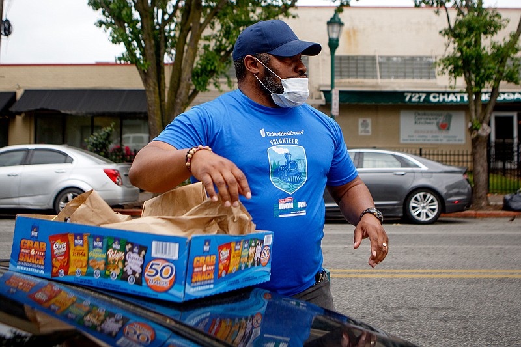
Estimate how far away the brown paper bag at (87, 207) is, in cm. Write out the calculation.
Edge pixels: (61, 210), (131, 218)
Actual size ≈ 23.2 cm
Apparent size = √((131 − 61)² + (218 − 210)²) = 70 px
Focal length ≈ 590 px
Depth = focal length × actual size ÷ apparent size = 590 × 23.2 ÷ 70 = 195.5 cm
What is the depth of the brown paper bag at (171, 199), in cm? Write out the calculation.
Edge pixels: (141, 216), (205, 190)
Actual size ≈ 25.3 cm
Apparent size = √((205 − 141)² + (216 − 190)²) = 69 px
Depth = focal length × actual size ÷ apparent size = 590 × 25.3 ÷ 69 = 216.3 cm
